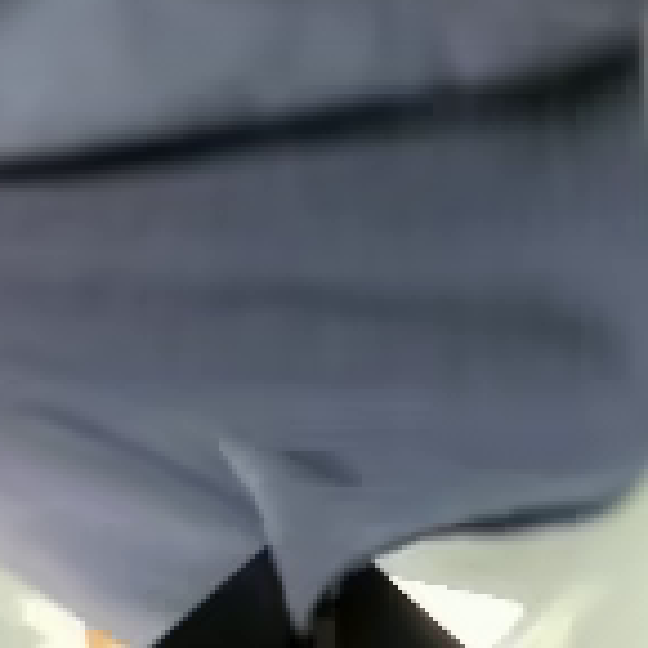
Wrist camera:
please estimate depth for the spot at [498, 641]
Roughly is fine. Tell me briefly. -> In camera coordinates, the spot at [498, 641] has a depth of 10 inches.
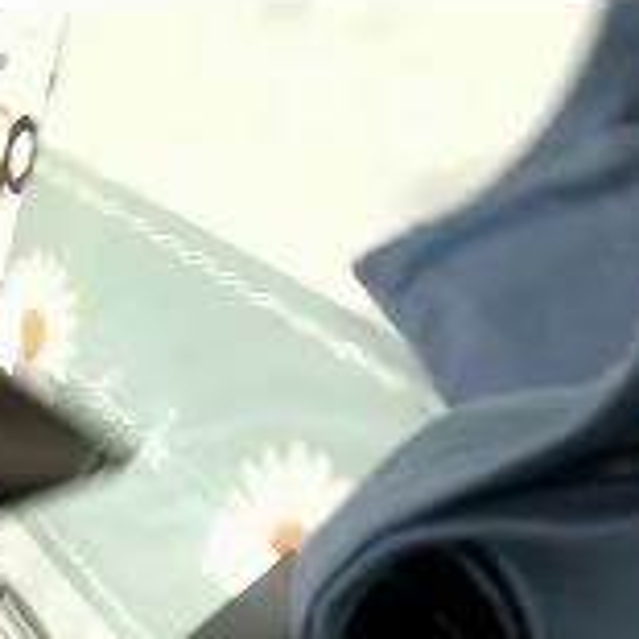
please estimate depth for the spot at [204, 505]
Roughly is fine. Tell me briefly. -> In camera coordinates, the spot at [204, 505] has a depth of 22 inches.
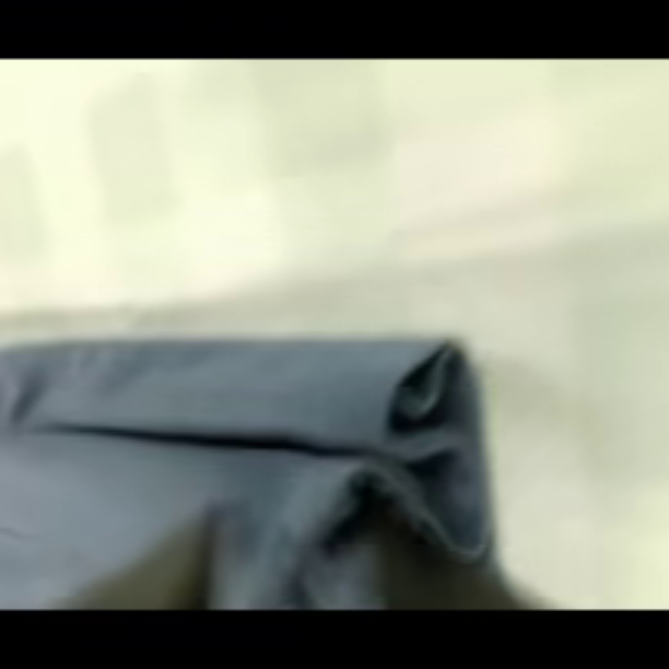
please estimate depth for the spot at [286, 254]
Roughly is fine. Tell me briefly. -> In camera coordinates, the spot at [286, 254] has a depth of 8 inches.
